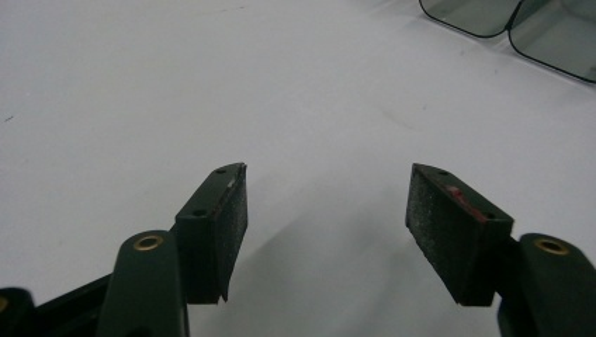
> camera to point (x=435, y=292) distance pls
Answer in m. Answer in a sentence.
Point (x=435, y=292) sits 0.104 m from the camera.
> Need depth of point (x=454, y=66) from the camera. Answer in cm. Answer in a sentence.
The camera is separated from point (x=454, y=66) by 17.2 cm.
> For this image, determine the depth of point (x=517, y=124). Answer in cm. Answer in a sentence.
Seen from the camera, point (x=517, y=124) lies at a depth of 14.5 cm.
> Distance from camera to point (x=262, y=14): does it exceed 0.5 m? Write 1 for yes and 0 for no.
0
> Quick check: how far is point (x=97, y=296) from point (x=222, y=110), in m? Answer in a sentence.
The straight-line distance between point (x=97, y=296) and point (x=222, y=110) is 0.117 m.
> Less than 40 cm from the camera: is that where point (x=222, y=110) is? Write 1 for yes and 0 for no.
1
